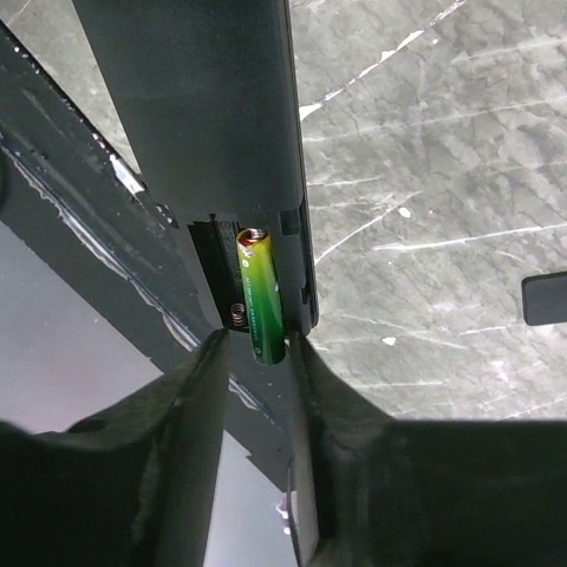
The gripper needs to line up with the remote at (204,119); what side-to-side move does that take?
Left: 0.3 in
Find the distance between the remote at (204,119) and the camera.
Approximately 3.6 in
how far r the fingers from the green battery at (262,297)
Approximately 1.0 in
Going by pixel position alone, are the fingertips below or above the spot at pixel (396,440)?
Above
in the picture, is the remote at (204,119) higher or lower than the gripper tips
Higher
